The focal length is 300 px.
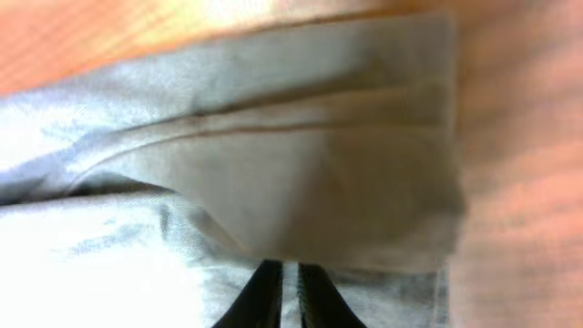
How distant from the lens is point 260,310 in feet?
0.197

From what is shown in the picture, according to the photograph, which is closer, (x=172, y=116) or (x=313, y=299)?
(x=313, y=299)

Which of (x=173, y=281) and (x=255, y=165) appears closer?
(x=255, y=165)

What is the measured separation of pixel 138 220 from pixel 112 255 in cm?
2.6

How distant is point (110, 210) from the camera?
10.5 cm

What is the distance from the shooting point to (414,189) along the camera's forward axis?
0.077 metres

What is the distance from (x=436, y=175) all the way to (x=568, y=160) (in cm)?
2.9

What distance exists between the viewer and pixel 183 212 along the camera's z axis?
0.100m

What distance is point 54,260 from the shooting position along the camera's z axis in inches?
4.90

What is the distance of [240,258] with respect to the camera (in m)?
0.101

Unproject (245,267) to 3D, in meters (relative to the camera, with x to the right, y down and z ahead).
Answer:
(-0.015, 0.037, 0.103)

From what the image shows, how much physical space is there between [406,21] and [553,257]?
7.4 centimetres

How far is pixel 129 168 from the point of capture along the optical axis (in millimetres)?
97

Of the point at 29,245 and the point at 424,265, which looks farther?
the point at 29,245

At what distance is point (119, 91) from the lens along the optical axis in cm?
8.7

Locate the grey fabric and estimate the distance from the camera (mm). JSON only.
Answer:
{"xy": [291, 183], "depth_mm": 85}

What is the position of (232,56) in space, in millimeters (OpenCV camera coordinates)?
(-14, -27, 76)

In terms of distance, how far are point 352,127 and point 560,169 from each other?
50 mm
